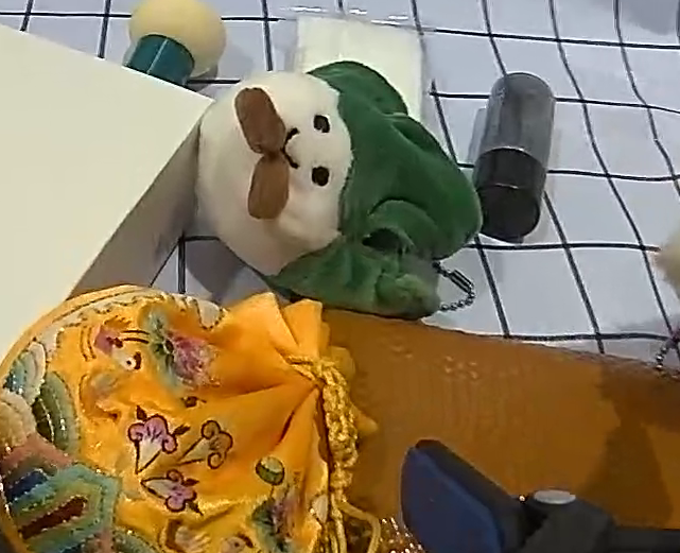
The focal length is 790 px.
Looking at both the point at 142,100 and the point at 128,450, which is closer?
the point at 128,450

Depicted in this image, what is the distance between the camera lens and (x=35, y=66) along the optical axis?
8.76 inches

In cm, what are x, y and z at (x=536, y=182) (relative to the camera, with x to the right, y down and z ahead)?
(7.1, -3.3, 27.8)

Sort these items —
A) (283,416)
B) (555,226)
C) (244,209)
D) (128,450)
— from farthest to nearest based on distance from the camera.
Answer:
(555,226), (244,209), (283,416), (128,450)

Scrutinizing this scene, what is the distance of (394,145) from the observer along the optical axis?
0.223 metres

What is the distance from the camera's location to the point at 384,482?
196mm

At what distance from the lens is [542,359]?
0.230 meters

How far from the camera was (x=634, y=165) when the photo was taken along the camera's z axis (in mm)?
329

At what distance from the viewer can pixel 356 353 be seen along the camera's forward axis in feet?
0.726

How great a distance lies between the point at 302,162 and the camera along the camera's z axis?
0.207 meters

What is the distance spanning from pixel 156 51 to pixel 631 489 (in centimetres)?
22.0

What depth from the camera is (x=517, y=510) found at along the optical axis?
10.5 cm

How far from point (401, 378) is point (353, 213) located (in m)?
0.047

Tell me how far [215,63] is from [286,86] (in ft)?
0.344

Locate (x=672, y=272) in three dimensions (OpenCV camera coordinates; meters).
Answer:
(0.087, -0.001, 0.193)

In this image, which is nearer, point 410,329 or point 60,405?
point 60,405

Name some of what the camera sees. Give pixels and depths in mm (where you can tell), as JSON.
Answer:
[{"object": "teal stem", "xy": [163, 59]}, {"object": "orange flat case", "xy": [547, 428], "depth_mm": 214}, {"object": "dark cylinder", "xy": [516, 157], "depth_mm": 280}, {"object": "white packet", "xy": [362, 46]}, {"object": "white-and-green plush", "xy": [330, 178], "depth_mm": 211}, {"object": "yellow embroidered drawstring pouch", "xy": [171, 465], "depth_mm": 146}]

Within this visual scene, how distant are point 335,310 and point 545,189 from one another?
123 mm
